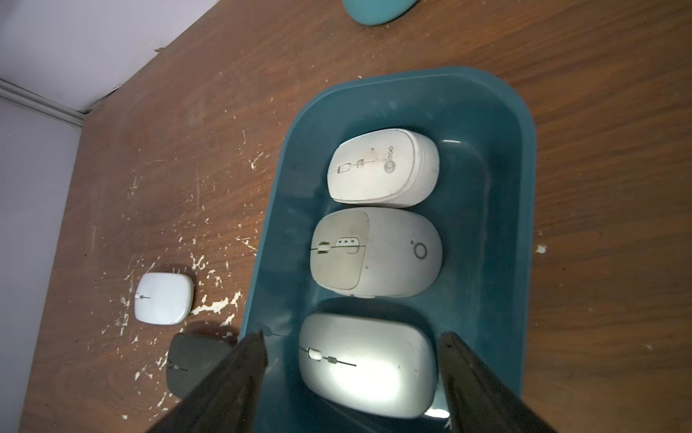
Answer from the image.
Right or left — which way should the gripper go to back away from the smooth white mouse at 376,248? Left.
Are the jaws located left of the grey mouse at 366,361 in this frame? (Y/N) Y.
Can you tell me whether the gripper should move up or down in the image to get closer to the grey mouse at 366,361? Down.
